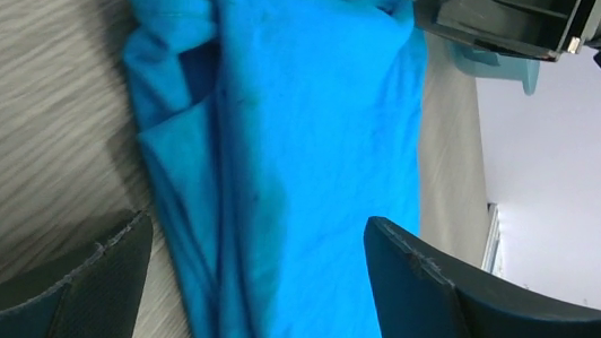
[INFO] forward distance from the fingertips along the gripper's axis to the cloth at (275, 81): 36 millimetres
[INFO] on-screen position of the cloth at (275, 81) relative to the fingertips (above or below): above
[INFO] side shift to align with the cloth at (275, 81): right: 5 millimetres
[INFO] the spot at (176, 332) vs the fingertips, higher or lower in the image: lower
